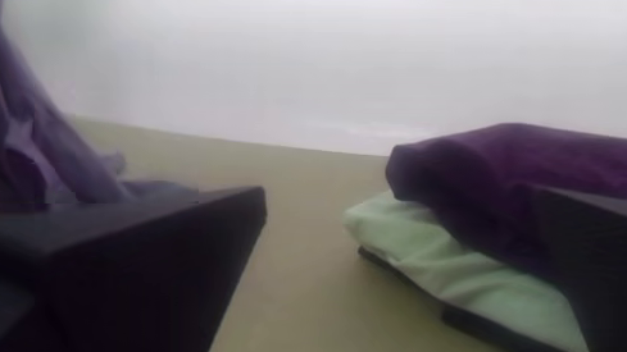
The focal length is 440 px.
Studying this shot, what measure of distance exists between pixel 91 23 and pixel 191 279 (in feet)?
3.053

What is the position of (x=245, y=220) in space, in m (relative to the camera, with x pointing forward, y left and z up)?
(0.100, 0.016, -0.011)

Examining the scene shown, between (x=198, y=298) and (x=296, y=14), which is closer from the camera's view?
(x=198, y=298)

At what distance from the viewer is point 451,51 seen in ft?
1.997

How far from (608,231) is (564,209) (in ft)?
0.061

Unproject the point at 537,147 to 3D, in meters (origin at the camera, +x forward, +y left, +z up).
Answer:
(0.278, -0.154, 0.016)

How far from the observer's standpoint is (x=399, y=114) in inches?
26.39

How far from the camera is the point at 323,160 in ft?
1.833

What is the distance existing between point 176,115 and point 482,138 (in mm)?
657

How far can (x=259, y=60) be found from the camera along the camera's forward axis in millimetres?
717

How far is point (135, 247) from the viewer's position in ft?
0.210

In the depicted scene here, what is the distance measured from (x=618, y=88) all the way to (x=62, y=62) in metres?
1.123

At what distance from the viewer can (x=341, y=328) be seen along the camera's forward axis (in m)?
0.284

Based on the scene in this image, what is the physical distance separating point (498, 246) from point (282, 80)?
52.7cm

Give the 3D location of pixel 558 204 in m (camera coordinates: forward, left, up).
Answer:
(0.088, -0.054, -0.008)

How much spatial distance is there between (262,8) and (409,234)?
51.5 centimetres

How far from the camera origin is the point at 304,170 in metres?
0.531

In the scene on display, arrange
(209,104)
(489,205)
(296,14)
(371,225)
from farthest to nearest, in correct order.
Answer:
(209,104) > (296,14) > (371,225) > (489,205)

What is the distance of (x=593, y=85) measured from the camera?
21.81 inches

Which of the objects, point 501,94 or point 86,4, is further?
point 86,4

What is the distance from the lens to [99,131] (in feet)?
2.180

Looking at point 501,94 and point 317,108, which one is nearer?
point 501,94

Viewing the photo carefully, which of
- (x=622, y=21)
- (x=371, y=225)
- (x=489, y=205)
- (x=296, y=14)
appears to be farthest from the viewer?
(x=296, y=14)
